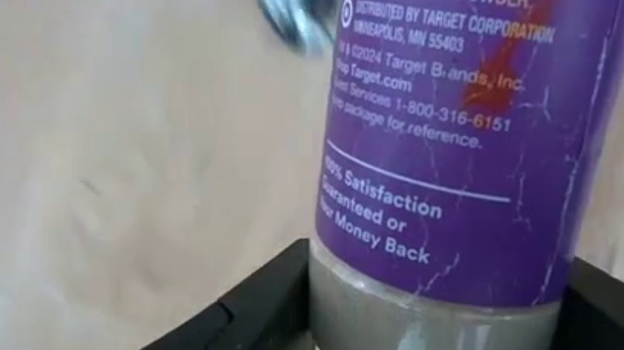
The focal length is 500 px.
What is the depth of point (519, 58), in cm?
6.4
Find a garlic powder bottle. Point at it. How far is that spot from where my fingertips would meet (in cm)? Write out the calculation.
Where the fingertips would meet: pixel (410, 253), depth ≈ 11.0 cm
Garlic powder bottle: pixel (461, 116), depth ≈ 6.6 cm
Ahead = object depth - fingertip depth = 6.6 - 11.0 = -4.4 cm
Right of the fingertips ≈ 0.3 cm
Down from the fingertips ≈ -2.6 cm
Straight-line distance = sqrt(ahead^2 + right^2 + down^2) = sqrt((-4.4)^2 + 0.3^2 + (-2.6)^2) = 5.1 cm
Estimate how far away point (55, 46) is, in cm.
20.0
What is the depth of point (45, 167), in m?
0.20
